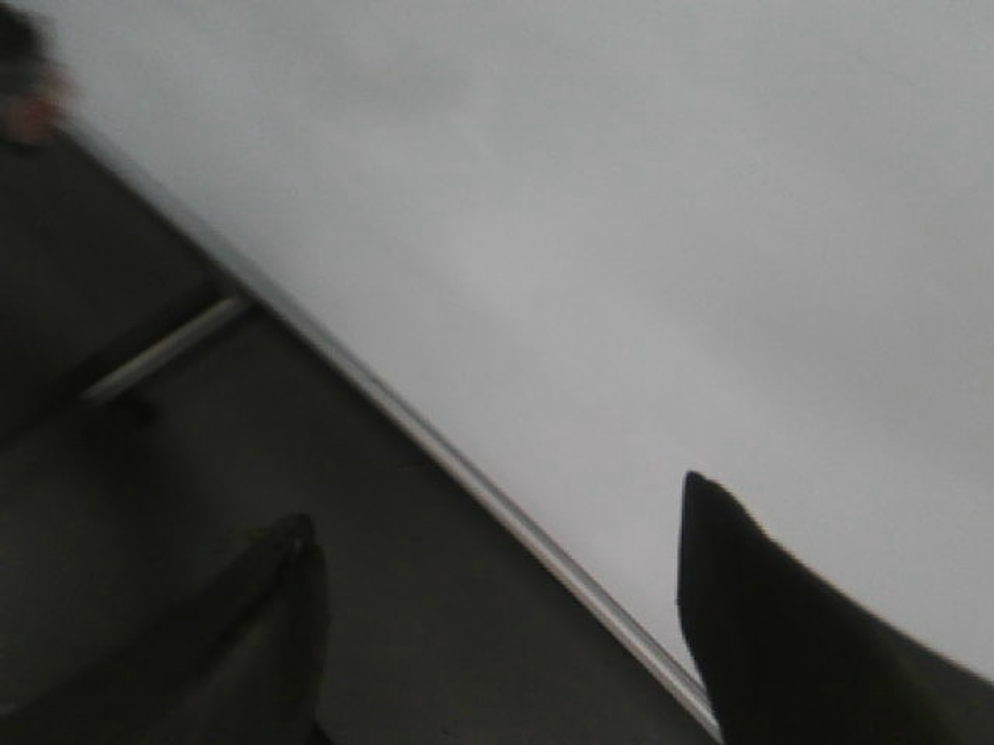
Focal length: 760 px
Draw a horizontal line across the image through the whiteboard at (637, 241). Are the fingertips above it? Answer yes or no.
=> No.
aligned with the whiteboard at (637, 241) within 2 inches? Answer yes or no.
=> No.
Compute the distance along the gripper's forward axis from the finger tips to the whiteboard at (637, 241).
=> 10.9 inches.
